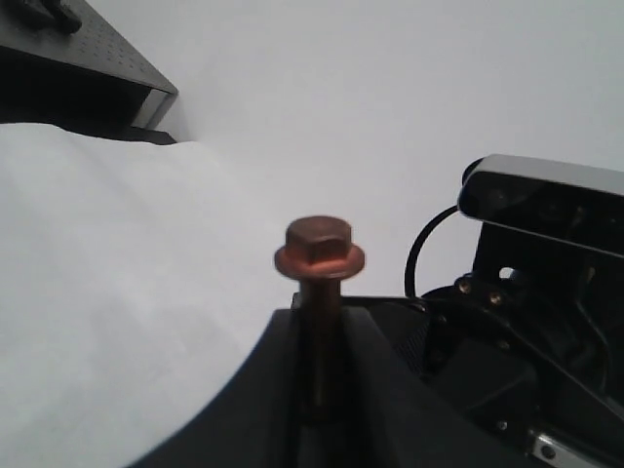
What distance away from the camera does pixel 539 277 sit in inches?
7.68

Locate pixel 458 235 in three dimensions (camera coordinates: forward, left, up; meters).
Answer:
(0.661, -0.200, -0.030)

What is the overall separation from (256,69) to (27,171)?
388 mm

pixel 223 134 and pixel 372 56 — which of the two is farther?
pixel 223 134

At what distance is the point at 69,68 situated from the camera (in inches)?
22.94

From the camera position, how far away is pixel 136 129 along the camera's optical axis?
0.737 metres

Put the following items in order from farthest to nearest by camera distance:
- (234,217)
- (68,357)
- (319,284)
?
1. (234,217)
2. (68,357)
3. (319,284)

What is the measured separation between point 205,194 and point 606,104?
1.736ft

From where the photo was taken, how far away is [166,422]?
33.8 centimetres

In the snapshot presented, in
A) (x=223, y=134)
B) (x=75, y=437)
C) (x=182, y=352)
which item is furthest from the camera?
(x=223, y=134)

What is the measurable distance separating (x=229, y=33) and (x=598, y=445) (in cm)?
73.1

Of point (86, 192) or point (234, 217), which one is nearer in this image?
point (86, 192)

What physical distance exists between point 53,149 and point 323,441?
0.490 metres

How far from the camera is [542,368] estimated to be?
16.7 cm

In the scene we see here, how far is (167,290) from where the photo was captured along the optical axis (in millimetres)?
452

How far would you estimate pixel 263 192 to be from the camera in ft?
2.486

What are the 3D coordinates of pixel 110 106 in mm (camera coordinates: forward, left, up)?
(693, 288, 153)

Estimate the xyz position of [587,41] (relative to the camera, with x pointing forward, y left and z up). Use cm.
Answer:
(59.6, -33.7, 21.1)

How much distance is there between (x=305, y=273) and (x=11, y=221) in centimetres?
37.2

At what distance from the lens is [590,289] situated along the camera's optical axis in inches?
6.83

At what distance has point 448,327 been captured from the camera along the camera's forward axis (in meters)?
0.198

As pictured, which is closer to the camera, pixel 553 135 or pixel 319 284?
pixel 319 284

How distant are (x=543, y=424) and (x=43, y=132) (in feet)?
1.720
